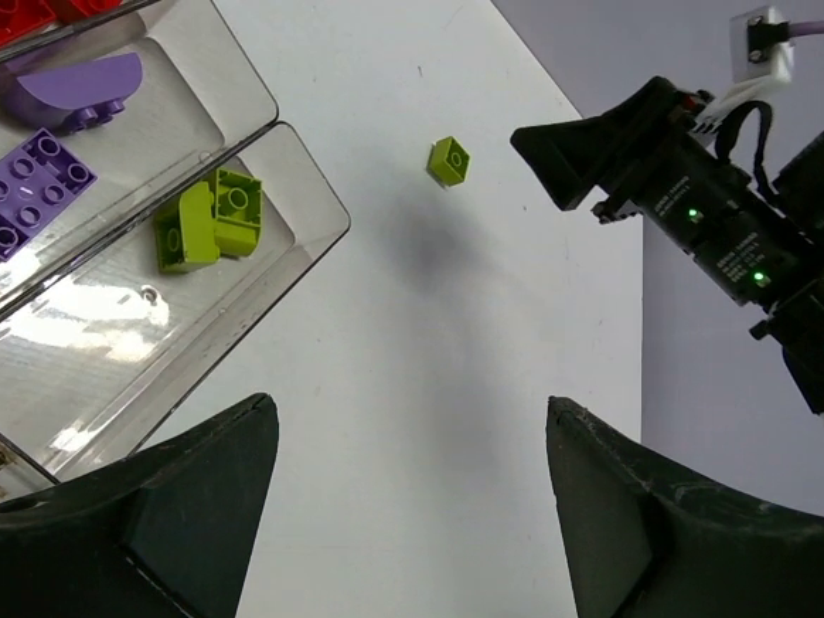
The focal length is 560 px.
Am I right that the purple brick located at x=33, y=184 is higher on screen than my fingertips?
yes
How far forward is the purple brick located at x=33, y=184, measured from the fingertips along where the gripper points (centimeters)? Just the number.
14.4
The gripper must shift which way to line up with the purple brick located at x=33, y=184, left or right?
left
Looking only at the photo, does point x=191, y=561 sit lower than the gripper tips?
yes
